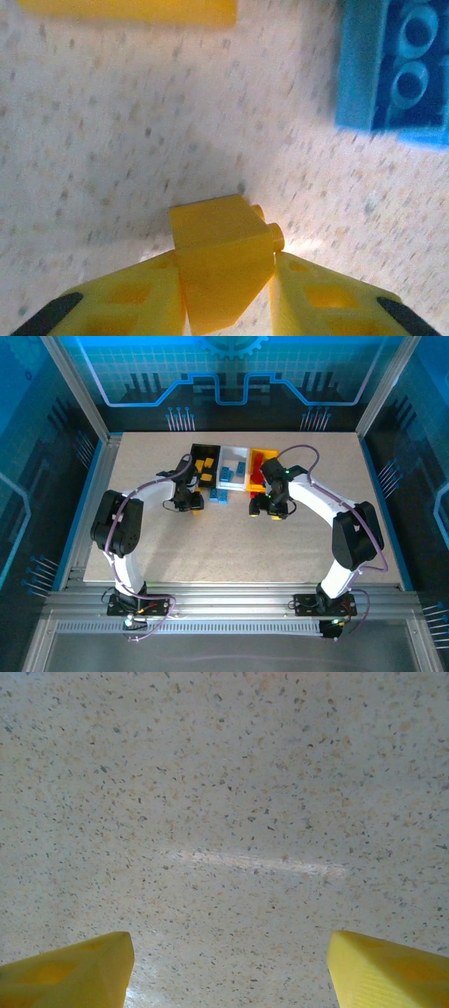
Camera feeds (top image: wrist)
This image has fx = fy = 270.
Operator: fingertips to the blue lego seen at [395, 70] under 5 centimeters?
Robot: No.
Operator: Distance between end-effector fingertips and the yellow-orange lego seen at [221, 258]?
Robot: Around 0.02 meters.
